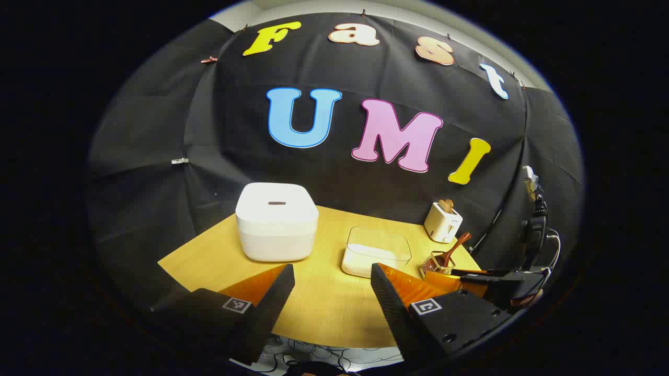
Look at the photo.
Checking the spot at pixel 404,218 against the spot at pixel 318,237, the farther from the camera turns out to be the spot at pixel 404,218.
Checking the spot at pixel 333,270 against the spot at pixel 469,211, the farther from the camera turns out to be the spot at pixel 469,211.
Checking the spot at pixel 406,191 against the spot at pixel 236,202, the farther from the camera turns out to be the spot at pixel 236,202.
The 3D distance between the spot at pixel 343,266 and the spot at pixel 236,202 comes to 29.9 in.
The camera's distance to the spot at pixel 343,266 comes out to 18.0 in.
